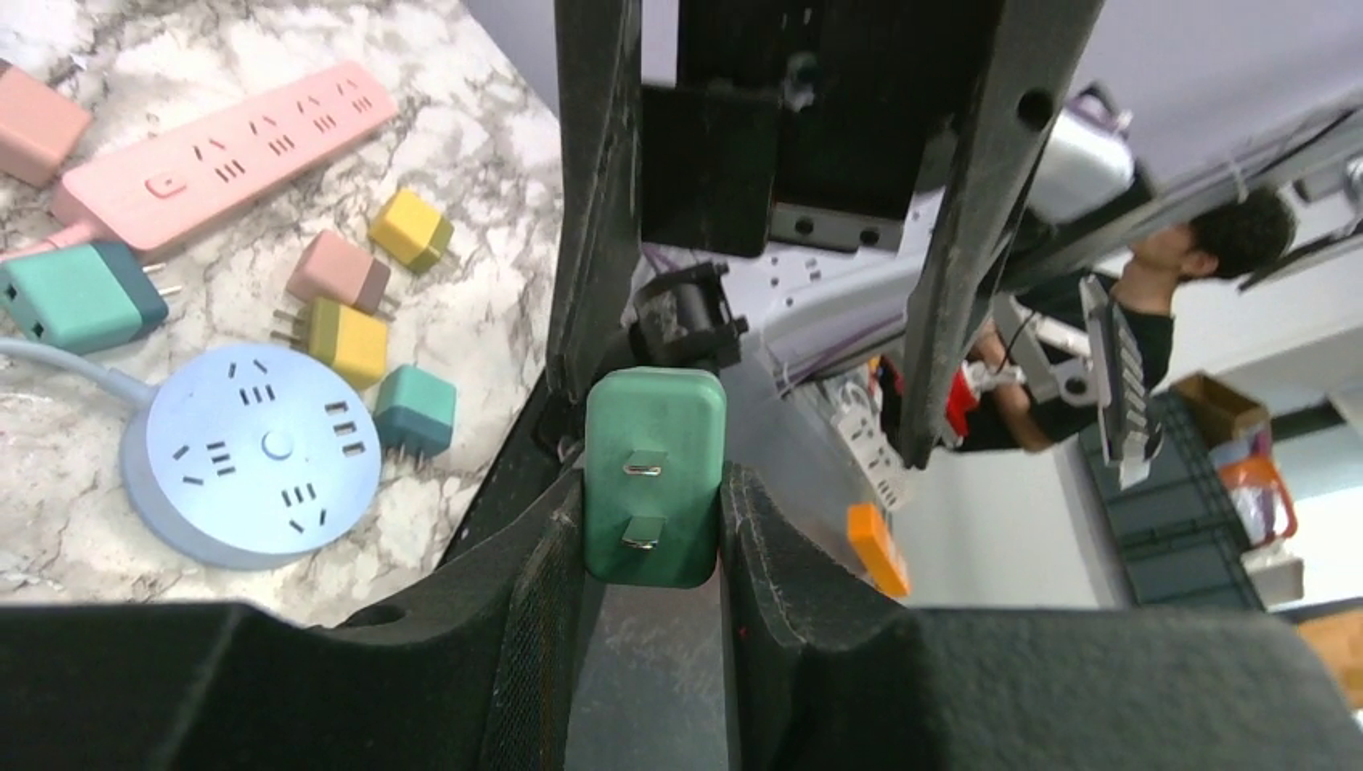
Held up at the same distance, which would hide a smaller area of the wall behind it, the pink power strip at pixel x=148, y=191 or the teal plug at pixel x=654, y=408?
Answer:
the teal plug
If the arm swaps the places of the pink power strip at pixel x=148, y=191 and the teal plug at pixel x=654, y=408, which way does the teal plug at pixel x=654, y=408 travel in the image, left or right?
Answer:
left
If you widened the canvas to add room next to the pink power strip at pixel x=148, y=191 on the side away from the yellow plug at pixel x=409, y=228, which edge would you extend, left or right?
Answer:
left
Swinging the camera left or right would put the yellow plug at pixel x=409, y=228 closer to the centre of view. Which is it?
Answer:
left
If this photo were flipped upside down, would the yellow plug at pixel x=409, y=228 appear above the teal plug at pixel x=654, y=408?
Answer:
no
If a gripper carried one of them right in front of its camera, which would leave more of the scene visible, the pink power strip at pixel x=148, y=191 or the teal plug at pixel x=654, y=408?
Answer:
the teal plug
